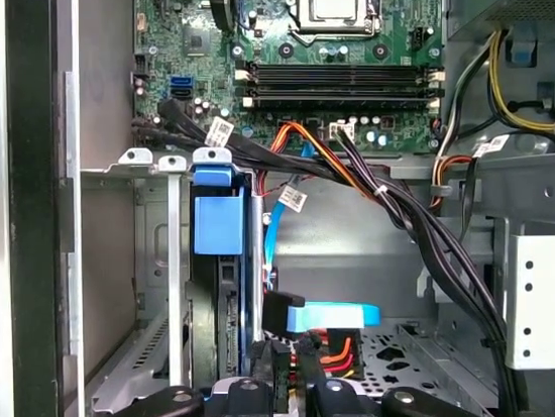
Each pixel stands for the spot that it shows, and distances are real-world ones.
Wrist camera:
pixel column 477, row 354 to pixel column 346, row 354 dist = 14 cm
depth at pixel column 346, row 354 = 18 cm
less depth (pixel column 318, row 2 vs pixel column 511, row 225) = Pixel column 511, row 225
spatial distance pixel column 454, row 244 to pixel column 87, row 56 = 24 cm
farther from camera (pixel column 87, row 56 vs pixel column 477, row 354) = Pixel column 477, row 354
pixel column 318, row 2 distance from pixel column 438, row 393 = 29 cm
camera depth of pixel column 454, row 244 = 24 cm
